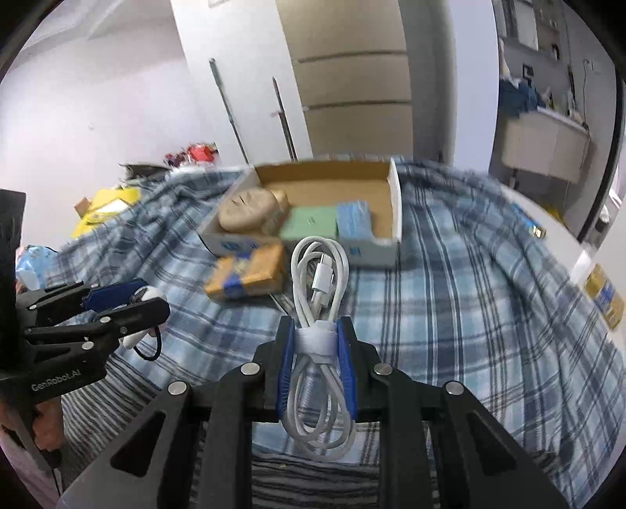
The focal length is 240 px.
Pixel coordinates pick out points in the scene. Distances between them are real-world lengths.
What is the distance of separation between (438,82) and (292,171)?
1313mm

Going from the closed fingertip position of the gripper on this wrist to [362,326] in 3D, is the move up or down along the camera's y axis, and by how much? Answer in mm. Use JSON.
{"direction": "down", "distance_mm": 22}

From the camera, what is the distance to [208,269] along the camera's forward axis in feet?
0.962

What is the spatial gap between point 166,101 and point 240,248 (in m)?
3.301

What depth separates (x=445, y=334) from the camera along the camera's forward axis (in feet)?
0.598

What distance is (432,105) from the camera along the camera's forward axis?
1.122 m

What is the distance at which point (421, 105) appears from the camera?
1.161m

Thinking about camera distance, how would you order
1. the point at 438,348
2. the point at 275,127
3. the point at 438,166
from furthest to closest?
the point at 275,127 → the point at 438,166 → the point at 438,348

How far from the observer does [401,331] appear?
0.195 m

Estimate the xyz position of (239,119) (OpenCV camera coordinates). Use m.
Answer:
(-0.545, -1.061, 1.518)

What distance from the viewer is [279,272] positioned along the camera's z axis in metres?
0.227

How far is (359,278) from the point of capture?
243 millimetres

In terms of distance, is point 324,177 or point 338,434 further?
point 324,177

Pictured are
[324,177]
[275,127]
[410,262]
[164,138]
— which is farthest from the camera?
[164,138]

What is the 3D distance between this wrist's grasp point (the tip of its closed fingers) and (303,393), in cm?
8.3

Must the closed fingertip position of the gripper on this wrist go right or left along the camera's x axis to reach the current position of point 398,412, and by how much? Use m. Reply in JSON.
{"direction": "right", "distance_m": 0.024}

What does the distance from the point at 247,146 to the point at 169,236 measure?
63.93 inches

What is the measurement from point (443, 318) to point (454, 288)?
1.49 inches

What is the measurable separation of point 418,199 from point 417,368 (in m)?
0.240

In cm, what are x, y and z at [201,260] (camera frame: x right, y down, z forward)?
(-15.3, -0.1, 30.9)

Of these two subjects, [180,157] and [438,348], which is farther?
[180,157]

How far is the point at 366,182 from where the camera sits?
1.186ft

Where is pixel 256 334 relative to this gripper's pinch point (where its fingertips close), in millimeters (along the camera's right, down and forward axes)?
(-54, 33, 88)

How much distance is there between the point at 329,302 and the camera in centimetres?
13.2

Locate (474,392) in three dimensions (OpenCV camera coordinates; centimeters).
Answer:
(13.1, 10.5, 14.0)

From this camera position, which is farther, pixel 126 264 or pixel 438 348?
pixel 126 264

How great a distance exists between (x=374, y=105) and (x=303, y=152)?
0.687m
